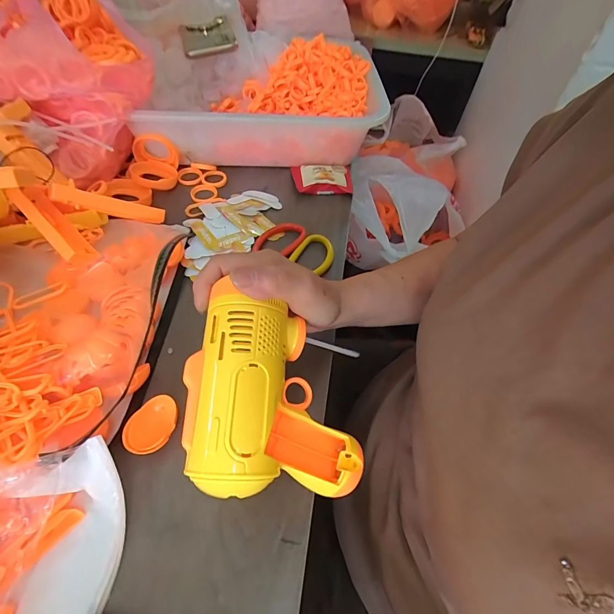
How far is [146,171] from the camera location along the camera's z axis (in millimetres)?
473

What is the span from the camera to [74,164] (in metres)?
0.414

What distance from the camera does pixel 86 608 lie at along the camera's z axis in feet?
0.726

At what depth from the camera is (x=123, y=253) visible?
1.181 feet

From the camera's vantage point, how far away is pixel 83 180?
1.366 ft

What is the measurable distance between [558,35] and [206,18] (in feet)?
2.052

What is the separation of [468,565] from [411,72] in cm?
101.1

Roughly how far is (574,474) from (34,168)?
0.499 m

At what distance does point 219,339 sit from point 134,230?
0.242m

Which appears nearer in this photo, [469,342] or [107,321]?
[469,342]

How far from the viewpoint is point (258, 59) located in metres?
0.555

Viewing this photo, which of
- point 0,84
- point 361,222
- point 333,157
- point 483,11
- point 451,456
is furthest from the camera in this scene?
point 483,11

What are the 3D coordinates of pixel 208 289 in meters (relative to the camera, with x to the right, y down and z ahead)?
(-0.072, -0.013, 0.252)

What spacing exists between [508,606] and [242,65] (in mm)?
660

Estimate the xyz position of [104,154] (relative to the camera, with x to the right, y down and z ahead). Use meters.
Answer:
(-0.236, -0.178, 0.402)

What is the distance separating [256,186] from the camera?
48.2 centimetres

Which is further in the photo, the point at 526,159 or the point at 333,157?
the point at 333,157

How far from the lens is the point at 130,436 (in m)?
0.268

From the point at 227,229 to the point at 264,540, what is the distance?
0.314 m

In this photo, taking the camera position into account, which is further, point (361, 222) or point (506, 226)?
point (361, 222)

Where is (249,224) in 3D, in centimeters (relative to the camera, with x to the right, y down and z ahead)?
(-7.2, -10.2, 42.8)

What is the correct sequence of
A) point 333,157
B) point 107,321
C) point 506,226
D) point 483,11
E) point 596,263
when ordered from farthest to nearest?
point 483,11 → point 333,157 → point 107,321 → point 506,226 → point 596,263

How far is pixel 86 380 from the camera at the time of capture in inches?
10.82
